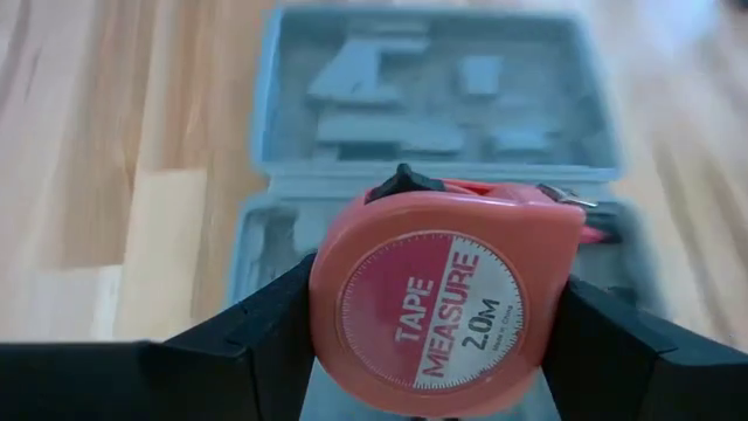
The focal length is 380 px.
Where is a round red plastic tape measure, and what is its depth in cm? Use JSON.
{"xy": [433, 303], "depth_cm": 8.5}
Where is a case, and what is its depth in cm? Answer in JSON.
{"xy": [452, 91], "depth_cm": 23.3}
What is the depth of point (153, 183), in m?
0.209
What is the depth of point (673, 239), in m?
0.220
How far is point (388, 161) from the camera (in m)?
0.209
